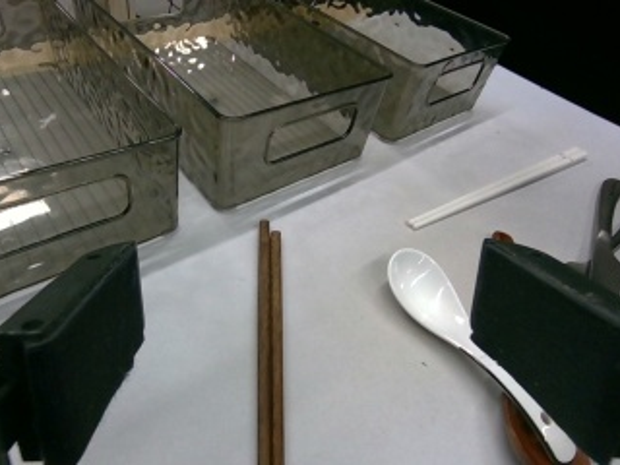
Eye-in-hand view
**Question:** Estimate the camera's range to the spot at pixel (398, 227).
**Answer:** 32.1 cm

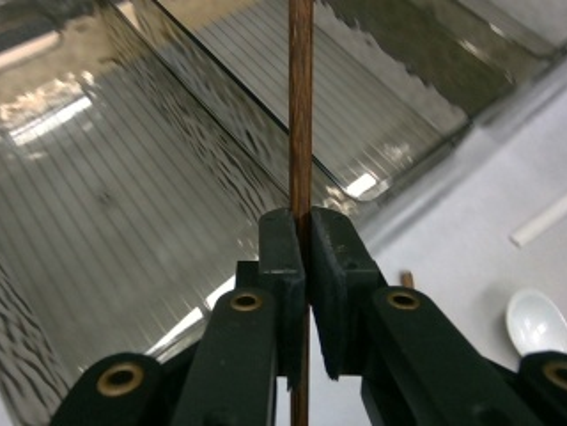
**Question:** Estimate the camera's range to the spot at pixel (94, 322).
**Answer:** 23.4 cm

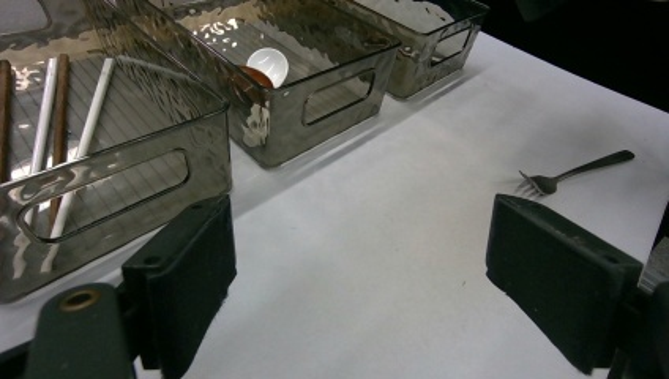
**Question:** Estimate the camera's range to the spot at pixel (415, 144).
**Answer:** 33.5 cm

